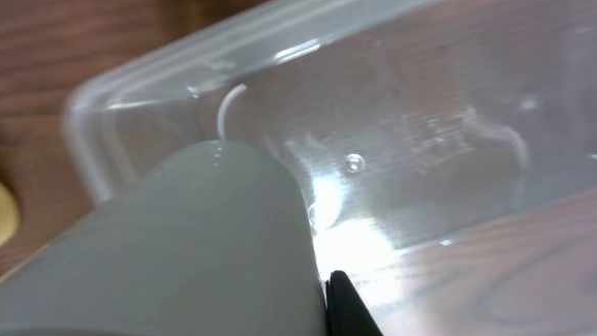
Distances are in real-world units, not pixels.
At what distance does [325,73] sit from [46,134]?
0.611 feet

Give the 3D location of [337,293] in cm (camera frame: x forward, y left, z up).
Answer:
(7.7, -0.9, -2.9)

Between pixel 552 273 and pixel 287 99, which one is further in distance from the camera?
pixel 552 273

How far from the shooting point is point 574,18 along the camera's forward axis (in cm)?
19.6

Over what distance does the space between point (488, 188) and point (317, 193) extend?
12.1 cm

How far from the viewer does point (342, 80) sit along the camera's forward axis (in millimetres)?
210

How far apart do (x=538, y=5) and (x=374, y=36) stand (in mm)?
101

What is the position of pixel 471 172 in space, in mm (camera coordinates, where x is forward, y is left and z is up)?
(226, -120, -3)

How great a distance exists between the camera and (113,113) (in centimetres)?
22.0

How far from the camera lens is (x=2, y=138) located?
227mm

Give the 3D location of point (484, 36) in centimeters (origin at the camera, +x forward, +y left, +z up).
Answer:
(20.0, -11.5, 8.1)

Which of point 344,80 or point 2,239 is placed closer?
point 344,80

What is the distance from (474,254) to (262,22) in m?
0.222

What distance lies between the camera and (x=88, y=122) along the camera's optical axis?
0.222 m

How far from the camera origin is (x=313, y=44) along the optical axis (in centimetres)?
20.4

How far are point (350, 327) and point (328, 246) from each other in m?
0.187

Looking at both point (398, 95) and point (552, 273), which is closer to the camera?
point (398, 95)

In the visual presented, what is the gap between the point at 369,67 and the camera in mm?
207

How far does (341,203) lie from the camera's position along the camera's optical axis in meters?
0.236

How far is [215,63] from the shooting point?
209mm

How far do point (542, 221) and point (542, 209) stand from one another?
0.010m
